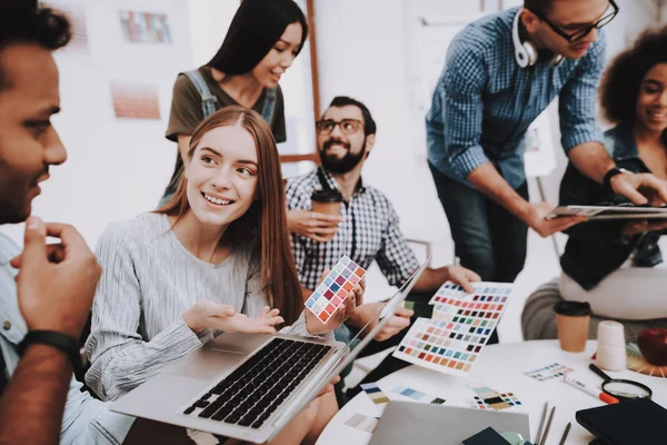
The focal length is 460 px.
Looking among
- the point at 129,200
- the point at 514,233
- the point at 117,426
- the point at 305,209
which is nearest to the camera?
the point at 117,426

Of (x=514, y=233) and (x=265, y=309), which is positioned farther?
(x=514, y=233)

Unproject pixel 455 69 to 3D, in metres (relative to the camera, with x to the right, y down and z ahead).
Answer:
(0.40, -0.50, 1.50)

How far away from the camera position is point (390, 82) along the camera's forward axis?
5.16ft

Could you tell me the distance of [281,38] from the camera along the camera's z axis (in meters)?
1.20

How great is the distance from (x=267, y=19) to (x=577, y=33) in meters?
0.94

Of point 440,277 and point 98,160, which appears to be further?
point 440,277

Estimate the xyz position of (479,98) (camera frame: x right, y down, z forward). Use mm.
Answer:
(473, -401, 1478)

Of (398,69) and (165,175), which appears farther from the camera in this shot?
(398,69)

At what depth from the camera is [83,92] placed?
0.89 m

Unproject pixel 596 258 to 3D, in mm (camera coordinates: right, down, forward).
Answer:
(945, 130, 1643)

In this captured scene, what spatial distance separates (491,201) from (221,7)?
108cm

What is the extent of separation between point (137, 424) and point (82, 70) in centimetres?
66

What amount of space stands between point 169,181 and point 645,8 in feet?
5.13

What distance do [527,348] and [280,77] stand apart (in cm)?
97

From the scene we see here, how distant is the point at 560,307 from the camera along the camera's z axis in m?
1.20

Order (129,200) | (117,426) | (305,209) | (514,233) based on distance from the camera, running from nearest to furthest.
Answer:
1. (117,426)
2. (129,200)
3. (305,209)
4. (514,233)

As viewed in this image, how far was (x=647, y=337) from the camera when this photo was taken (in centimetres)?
106

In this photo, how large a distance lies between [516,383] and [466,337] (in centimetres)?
15

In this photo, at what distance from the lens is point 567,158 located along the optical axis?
161cm

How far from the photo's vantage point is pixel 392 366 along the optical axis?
1.67 m

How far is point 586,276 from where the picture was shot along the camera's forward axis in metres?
1.66

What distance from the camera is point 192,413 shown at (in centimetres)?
70
